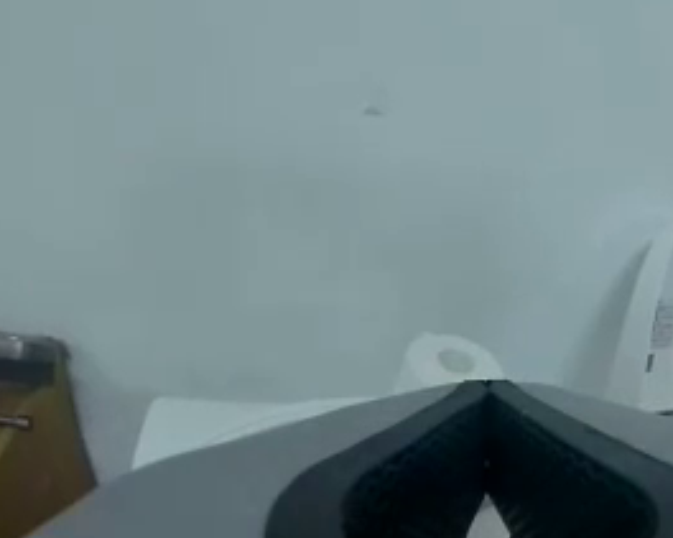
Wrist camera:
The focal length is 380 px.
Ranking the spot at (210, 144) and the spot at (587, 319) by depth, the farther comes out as the spot at (587, 319).
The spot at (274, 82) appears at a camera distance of 18.2 inches.
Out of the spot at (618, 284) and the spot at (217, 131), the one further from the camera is the spot at (618, 284).
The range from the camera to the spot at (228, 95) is 18.3 inches.
